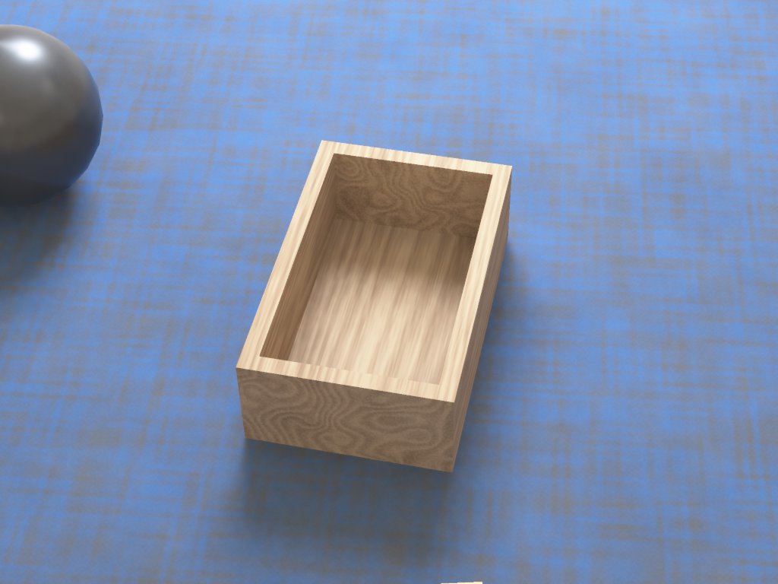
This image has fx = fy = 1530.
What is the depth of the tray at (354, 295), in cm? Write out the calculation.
Real size ≈ 7.5 cm
Endpoints: (270, 276), (486, 327)
Size in pixels = √((486 - 270)² + (327 - 276)²) = 222 px
Depth = focal length · real size / size in pixels = 1530 · 7.5 / 222 = 51.7 cm
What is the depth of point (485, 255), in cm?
50.9
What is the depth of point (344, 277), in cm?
54.8
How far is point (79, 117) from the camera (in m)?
0.549
